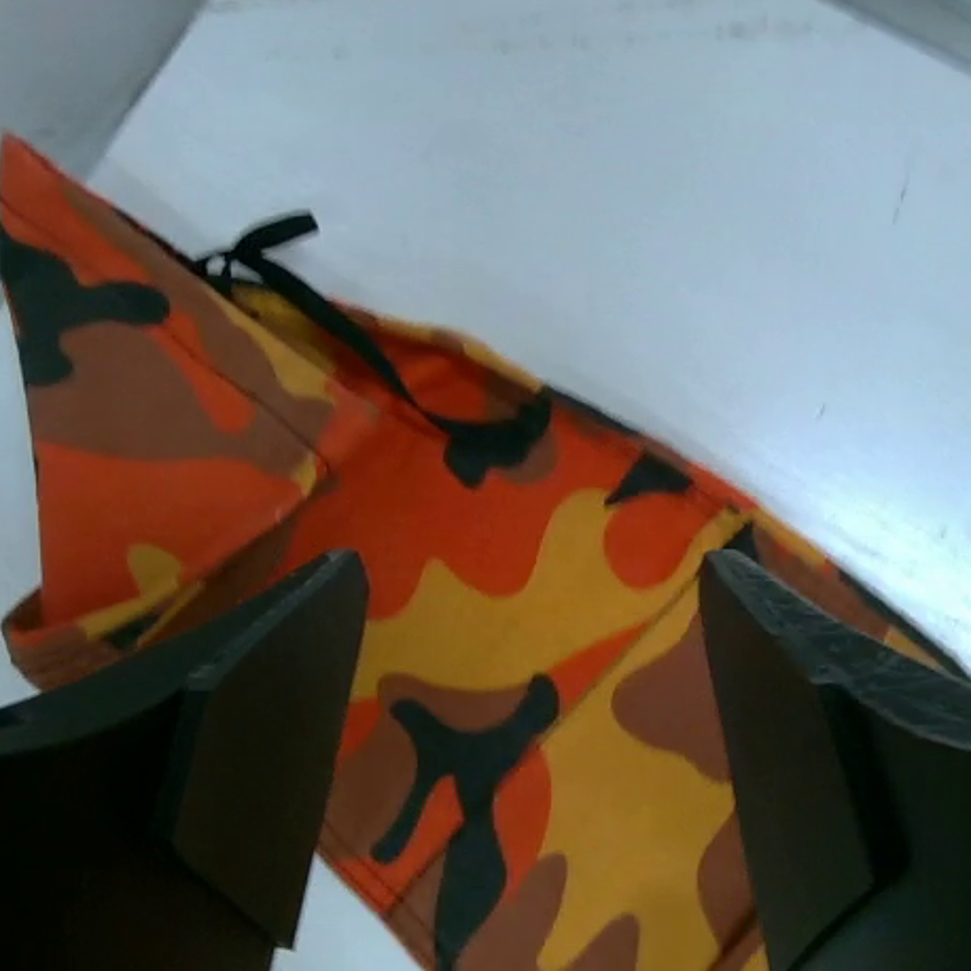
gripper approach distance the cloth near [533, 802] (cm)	1.5
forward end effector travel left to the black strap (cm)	13.0
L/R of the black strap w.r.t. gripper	left
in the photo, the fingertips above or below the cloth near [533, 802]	above
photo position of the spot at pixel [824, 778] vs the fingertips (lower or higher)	lower
